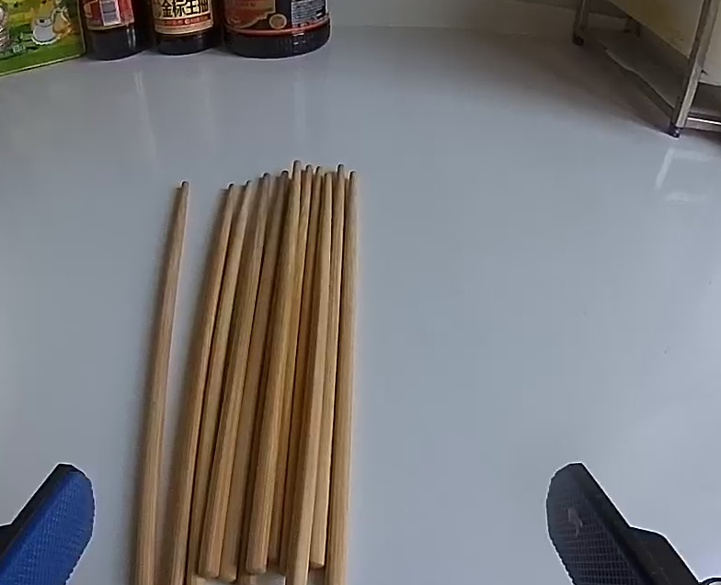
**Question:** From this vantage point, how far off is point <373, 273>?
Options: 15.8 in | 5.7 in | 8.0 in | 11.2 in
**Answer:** 11.2 in

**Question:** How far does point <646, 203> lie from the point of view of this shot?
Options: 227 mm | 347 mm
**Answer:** 347 mm

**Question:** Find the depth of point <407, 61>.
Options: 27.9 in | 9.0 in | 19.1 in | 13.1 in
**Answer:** 19.1 in

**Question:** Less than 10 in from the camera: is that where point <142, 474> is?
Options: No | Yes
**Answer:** Yes

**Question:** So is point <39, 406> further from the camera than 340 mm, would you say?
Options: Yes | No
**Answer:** No

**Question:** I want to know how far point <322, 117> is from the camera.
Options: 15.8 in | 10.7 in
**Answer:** 15.8 in

